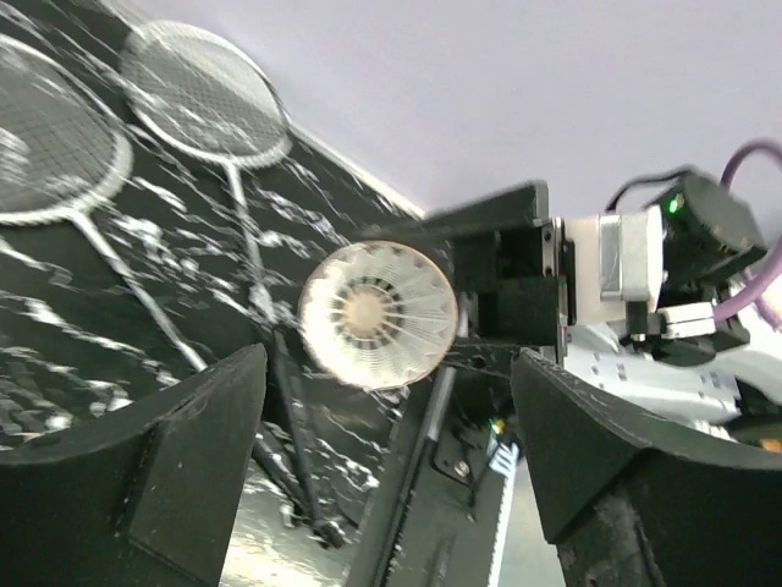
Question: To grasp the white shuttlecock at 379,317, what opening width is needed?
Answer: 6.9 centimetres.

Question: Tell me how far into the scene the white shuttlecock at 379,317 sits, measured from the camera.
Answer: 23.5 centimetres.

